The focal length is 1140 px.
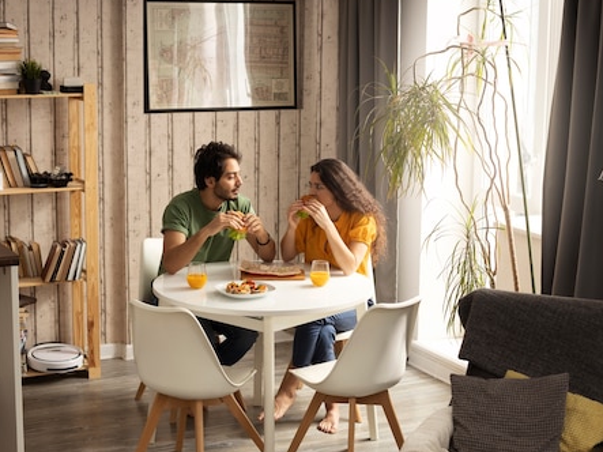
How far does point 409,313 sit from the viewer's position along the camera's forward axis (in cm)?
449

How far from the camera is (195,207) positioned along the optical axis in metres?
5.17

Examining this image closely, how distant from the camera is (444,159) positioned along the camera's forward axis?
5.57 meters

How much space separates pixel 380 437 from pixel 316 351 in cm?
48

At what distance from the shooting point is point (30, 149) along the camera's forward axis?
5.97 m

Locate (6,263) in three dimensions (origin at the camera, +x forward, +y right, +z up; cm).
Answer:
(393, -101, -13)

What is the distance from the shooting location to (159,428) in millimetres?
5200

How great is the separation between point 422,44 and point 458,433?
8.39 ft

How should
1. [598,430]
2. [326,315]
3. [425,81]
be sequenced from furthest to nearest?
1. [425,81]
2. [326,315]
3. [598,430]

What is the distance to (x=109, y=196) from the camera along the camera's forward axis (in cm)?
620

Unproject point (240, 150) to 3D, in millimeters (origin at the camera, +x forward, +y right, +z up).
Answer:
(6479, -348, 430)

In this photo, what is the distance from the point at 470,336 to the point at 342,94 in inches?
97.4

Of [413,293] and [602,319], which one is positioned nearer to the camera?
[602,319]

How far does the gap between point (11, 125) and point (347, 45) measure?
1866 millimetres

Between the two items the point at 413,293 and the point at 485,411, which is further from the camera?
the point at 413,293

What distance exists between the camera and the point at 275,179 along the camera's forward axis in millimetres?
6596

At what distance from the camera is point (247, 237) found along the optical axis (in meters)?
5.36

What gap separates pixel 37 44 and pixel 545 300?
3099mm

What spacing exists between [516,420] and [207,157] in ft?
6.45

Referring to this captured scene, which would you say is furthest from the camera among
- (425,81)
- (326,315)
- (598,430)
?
(425,81)

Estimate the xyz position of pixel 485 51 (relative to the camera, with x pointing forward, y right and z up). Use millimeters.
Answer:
(5248, 852, 811)

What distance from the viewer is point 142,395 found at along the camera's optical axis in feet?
18.6
